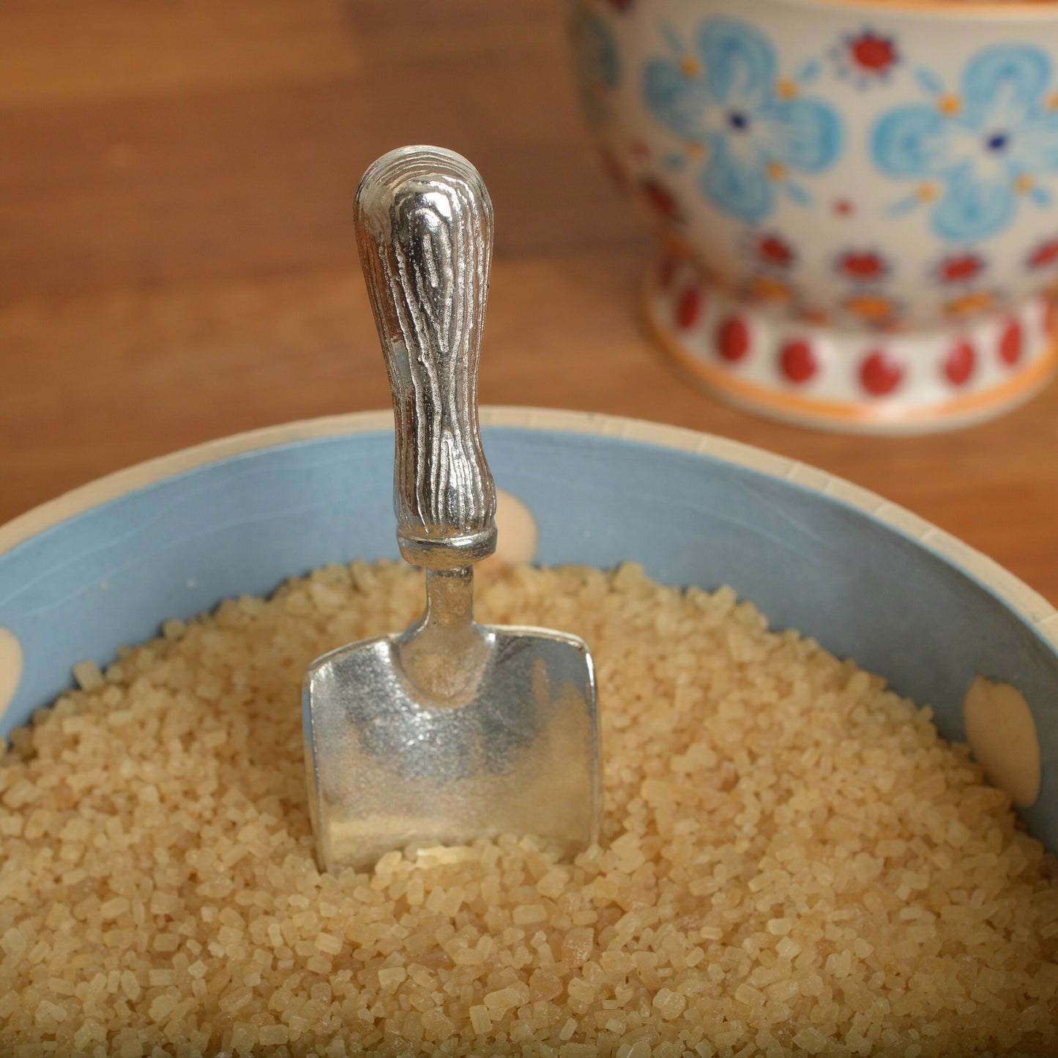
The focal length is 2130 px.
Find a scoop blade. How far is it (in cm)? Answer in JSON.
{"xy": [453, 749], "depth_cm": 24.8}
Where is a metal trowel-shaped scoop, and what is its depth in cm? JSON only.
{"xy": [446, 671], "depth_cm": 24.2}
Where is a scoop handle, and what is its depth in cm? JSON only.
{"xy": [432, 344], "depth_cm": 21.3}
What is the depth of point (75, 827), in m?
0.248
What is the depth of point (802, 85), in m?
0.295
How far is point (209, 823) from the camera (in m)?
0.252
